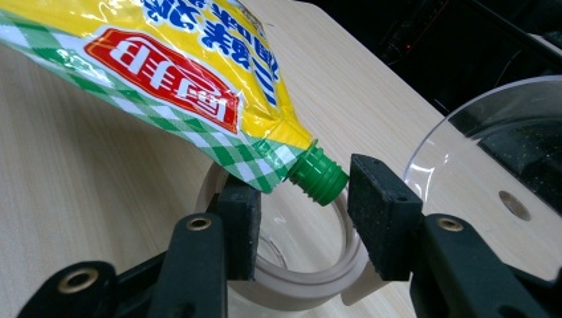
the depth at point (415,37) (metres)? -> Around 1.833 m.
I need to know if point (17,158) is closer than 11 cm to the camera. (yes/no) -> No.
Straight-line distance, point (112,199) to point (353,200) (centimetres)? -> Around 16.8 cm.
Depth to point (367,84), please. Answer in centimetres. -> Around 47.9 cm.
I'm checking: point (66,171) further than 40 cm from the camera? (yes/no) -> No.
